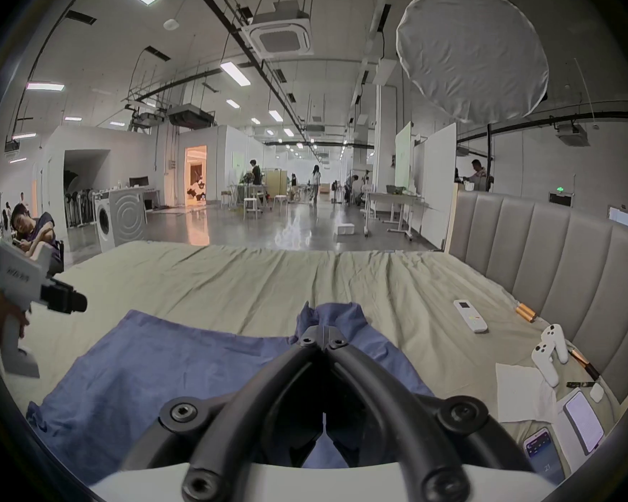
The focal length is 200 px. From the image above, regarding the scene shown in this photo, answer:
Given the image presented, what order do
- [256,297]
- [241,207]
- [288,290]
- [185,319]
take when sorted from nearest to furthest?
[185,319], [256,297], [288,290], [241,207]

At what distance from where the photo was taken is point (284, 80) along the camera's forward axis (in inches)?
212.17

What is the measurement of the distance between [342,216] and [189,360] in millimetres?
4932

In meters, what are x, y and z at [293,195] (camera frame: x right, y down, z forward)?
(-0.722, -1.865, 6.713)

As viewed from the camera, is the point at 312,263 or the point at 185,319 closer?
the point at 185,319

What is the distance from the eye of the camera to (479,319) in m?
0.40

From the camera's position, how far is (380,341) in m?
0.38

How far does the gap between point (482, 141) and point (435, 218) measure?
7.24 metres

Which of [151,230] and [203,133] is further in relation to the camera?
[203,133]

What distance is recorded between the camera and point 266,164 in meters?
6.99

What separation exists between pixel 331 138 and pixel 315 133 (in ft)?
2.10

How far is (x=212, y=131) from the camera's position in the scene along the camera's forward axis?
5.87 meters

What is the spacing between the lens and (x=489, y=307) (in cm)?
45.3

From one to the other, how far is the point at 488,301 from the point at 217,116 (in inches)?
341.81

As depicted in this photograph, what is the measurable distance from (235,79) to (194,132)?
358.5 cm

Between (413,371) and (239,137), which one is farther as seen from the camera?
(239,137)

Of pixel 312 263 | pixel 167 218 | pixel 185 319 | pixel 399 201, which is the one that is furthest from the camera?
pixel 167 218

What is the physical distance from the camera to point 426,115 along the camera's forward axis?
201.82 inches

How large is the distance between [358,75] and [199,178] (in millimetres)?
6609

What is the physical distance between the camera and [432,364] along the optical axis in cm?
31.1

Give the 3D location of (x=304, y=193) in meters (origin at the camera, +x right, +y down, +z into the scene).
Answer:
(-0.339, -1.980, 6.850)

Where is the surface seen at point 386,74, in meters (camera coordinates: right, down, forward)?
(1.505, -3.768, 3.050)

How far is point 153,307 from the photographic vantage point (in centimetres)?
43.8
